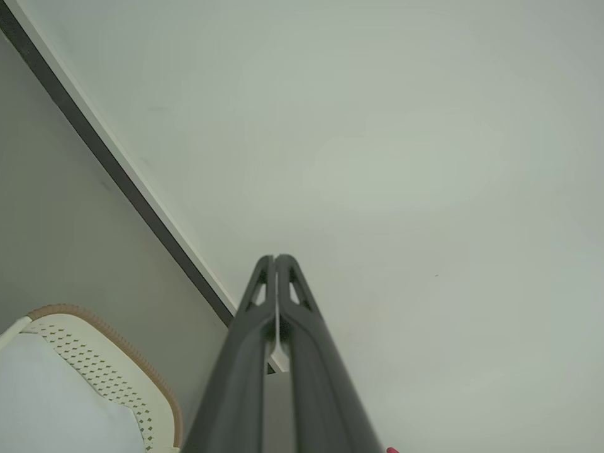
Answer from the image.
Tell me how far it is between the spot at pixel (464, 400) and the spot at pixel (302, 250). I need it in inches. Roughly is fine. I get 31 inches.
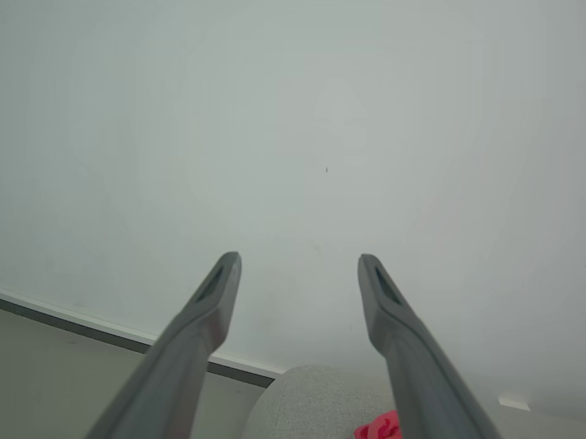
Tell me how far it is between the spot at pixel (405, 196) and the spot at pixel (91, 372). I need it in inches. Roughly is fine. I get 33 inches.
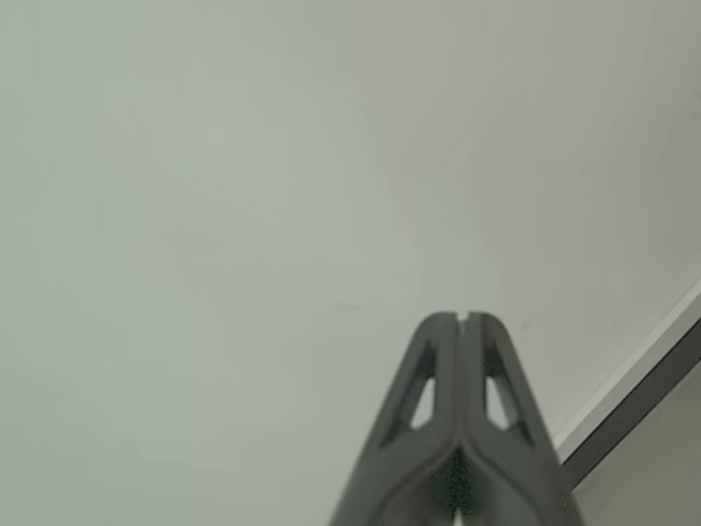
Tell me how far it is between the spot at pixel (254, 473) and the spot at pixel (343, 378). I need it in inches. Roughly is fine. I get 7 inches.
